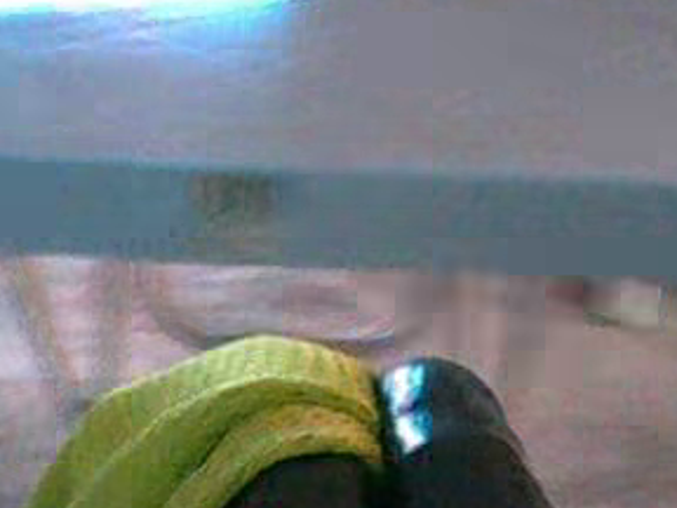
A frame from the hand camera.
Q: What's the depth to pixel column 349, row 419? No need to be exact. Use a full sentence.
A: The range from the camera to pixel column 349, row 419 is 8 centimetres.
Q: Relative to the camera, is pixel column 264, row 177 nearer than pixel column 139, row 455?
A: No
Q: I want the one farther from the camera, pixel column 494, row 194 or pixel column 370, row 431. Use a full sentence.
A: Between pixel column 370, row 431 and pixel column 494, row 194, the one that lies farther from the camera is pixel column 494, row 194.
Q: Is pixel column 240, row 410 nearer the camera than pixel column 116, row 177, or is it the reverse? Use a full sentence.
A: Comparing pixel column 240, row 410 with pixel column 116, row 177, the nearer to the camera is pixel column 240, row 410.
Q: What's the length of the vector from pixel column 494, row 194 to pixel column 264, row 177? No need to be exact. Use a full sentence.
A: The distance separating pixel column 494, row 194 and pixel column 264, row 177 is roughly 8 centimetres.
